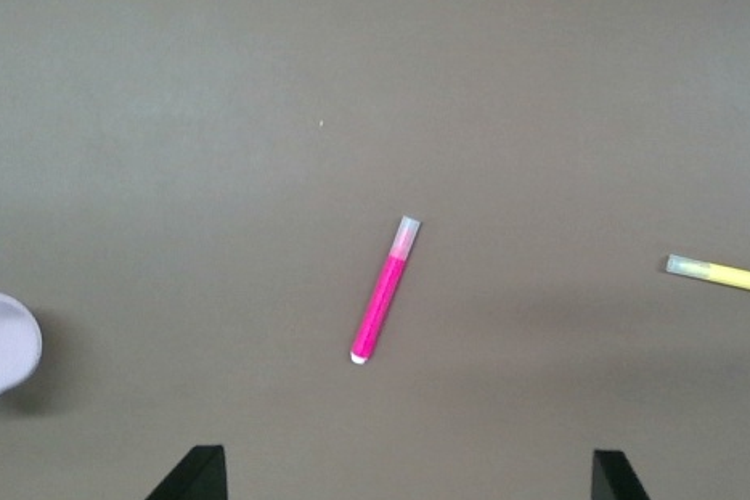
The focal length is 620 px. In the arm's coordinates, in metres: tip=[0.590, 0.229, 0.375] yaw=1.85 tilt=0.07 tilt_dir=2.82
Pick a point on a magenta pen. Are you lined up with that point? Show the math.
Magenta pen: pixel (384, 290)
Spot straight below the gripper: (423, 280)
Offset right in the image ≈ -0.033 m
Offset up in the image ≈ -0.007 m
Image right, in the arm's axes = (cos(yaw), sin(yaw)) = (cos(1.85), sin(1.85)) = (-0.276, 0.961)
Image up, in the arm's axes = (-sin(yaw), cos(yaw)) = (-0.961, -0.276)
Move = offset right * image right + offset up * image up = -0.033 * (-0.276, 0.961) + (-0.007) * (-0.961, -0.276) = (0.016, -0.030) m
Goal = tip + move = (0.590, 0.229) + (0.016, -0.030) = (0.606, 0.199) m
Length of the move = sqrt(0.016^2 + (-0.030)^2) = 0.034 m
Lined up (within 0.02 m)? 0.034 >= 0.02, so no
